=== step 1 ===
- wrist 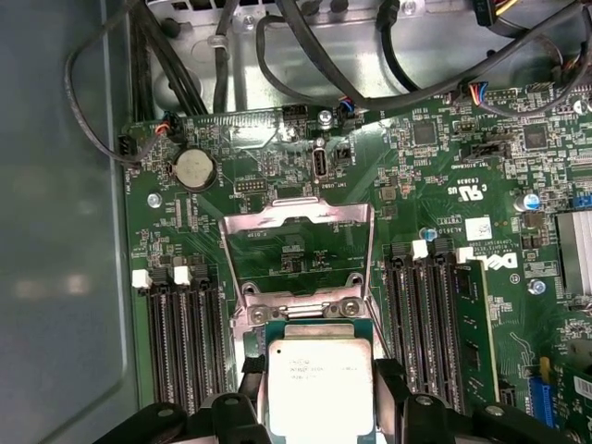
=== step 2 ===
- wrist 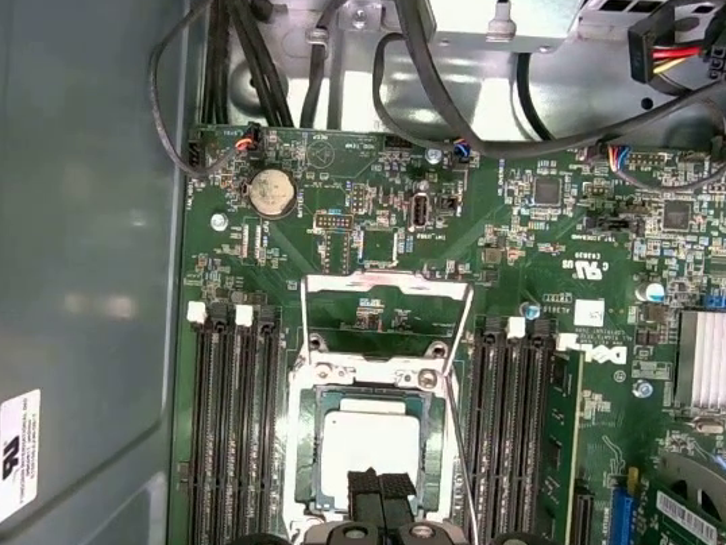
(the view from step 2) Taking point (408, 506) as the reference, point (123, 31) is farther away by 54 millimeters.
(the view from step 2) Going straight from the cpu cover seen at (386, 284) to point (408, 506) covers 126 millimeters.
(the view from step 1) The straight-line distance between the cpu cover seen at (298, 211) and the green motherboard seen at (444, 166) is 81 millimeters.
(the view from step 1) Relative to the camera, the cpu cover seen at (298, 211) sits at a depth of 187 millimeters.
